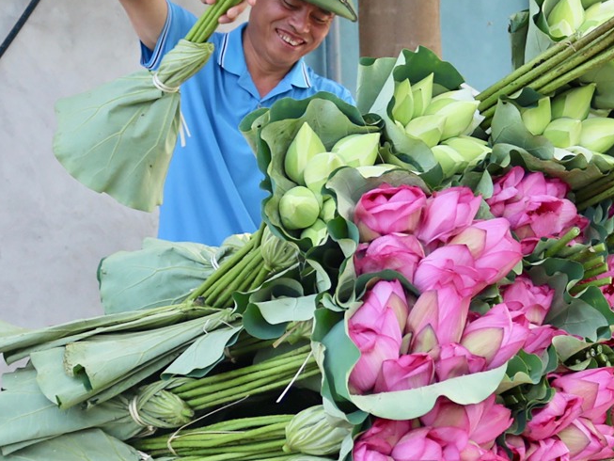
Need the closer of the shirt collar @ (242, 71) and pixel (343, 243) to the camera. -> pixel (343, 243)
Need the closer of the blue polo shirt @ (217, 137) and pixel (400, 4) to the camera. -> the blue polo shirt @ (217, 137)
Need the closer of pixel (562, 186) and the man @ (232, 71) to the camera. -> pixel (562, 186)
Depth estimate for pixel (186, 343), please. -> 230.5 centimeters
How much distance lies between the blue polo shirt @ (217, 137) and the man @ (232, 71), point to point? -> 17.1 centimeters
